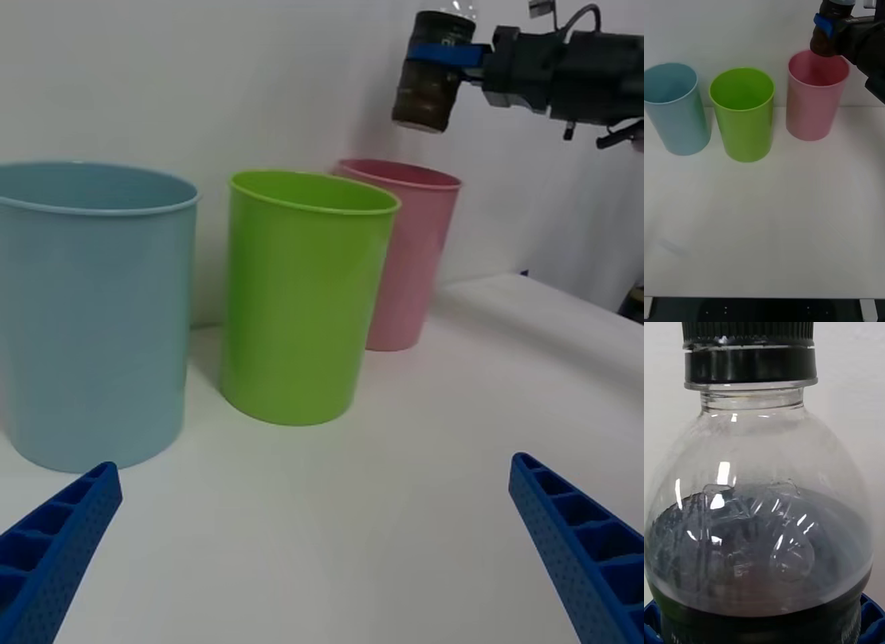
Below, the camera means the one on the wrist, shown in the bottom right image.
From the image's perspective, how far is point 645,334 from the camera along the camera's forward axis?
0.200 m

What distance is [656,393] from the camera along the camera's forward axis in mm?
215

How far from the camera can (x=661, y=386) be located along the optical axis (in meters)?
0.211

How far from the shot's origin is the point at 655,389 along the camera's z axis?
214 mm

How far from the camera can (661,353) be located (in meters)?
0.200

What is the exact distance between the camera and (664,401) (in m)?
0.214

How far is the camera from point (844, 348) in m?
0.165
